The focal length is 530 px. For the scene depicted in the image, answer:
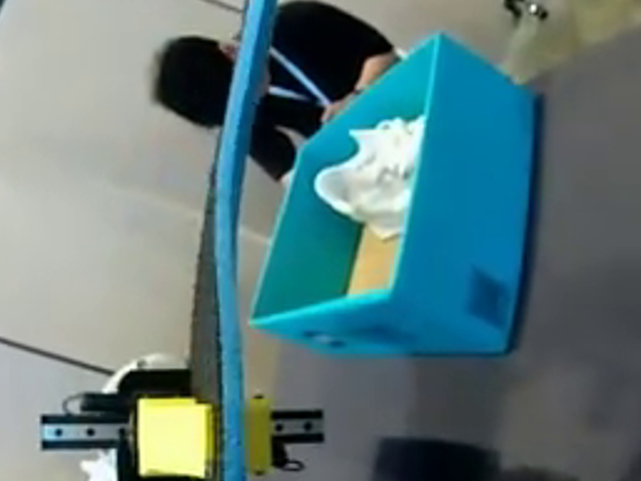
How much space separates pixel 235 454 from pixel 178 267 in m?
1.75

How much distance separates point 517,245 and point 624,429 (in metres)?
0.21

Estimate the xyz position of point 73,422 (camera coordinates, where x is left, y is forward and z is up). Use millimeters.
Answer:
(112, 208, -79)

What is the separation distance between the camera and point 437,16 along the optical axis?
2057 millimetres

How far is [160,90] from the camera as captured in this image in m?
1.17

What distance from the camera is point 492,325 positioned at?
456 mm

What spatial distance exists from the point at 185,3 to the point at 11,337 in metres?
1.34

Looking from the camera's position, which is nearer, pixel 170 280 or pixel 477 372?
pixel 477 372

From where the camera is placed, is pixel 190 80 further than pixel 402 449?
Yes

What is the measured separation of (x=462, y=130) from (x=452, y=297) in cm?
16.5

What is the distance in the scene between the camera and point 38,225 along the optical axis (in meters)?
1.61

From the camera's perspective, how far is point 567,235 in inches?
17.81

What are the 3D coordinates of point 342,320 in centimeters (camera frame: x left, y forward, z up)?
(-2.3, 53.1, -8.0)

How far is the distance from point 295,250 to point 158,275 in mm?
1099

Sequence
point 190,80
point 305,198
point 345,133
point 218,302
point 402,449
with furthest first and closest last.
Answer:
point 190,80 > point 305,198 > point 345,133 > point 402,449 > point 218,302

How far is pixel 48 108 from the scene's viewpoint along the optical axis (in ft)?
5.54

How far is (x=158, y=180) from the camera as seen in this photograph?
6.088 ft

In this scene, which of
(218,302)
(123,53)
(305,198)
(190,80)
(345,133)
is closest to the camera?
(218,302)

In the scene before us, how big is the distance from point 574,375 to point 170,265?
158.3 centimetres

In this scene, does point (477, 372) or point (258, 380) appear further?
point (258, 380)

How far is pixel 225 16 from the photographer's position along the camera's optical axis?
1858 millimetres

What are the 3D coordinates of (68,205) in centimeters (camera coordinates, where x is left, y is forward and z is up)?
(86.1, 169.2, 15.8)

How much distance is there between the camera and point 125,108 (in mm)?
1785
